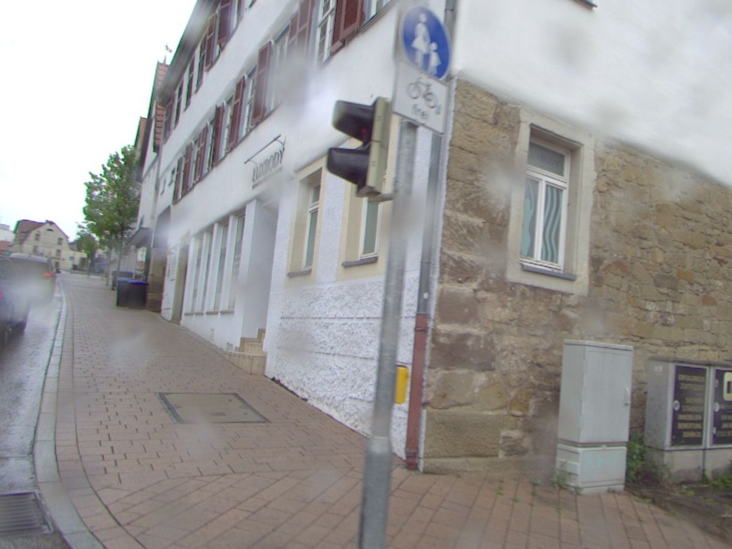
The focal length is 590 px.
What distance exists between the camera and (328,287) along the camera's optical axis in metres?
7.97

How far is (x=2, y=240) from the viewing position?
955 cm

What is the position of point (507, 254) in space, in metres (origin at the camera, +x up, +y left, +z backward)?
(0.20, -1.45, -5.96)

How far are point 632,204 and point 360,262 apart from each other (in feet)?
11.2

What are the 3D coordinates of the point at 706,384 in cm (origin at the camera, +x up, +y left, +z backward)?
(-121, -389, -628)

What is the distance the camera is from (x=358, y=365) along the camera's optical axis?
22.5ft

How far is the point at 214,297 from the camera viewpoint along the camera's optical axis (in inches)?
572

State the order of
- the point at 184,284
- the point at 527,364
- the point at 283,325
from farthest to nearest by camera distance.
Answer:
1. the point at 184,284
2. the point at 283,325
3. the point at 527,364

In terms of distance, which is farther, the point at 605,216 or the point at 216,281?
the point at 216,281

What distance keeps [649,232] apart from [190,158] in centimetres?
1523

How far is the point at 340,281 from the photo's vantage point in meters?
7.59

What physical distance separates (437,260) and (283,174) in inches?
206

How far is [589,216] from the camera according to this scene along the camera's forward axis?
654 cm

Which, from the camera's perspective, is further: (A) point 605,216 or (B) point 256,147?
(B) point 256,147

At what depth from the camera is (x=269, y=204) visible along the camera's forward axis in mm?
11556

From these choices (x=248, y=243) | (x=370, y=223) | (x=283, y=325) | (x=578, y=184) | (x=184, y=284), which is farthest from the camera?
(x=184, y=284)

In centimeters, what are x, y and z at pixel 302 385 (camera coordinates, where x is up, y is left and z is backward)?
(-150, 87, -842)

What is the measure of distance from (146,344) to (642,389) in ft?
31.7

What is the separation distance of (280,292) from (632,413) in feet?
18.9

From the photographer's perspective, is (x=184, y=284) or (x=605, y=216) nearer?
(x=605, y=216)

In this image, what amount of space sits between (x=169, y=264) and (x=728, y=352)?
1720 centimetres

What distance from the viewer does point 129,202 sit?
41670mm

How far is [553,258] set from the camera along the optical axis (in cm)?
655
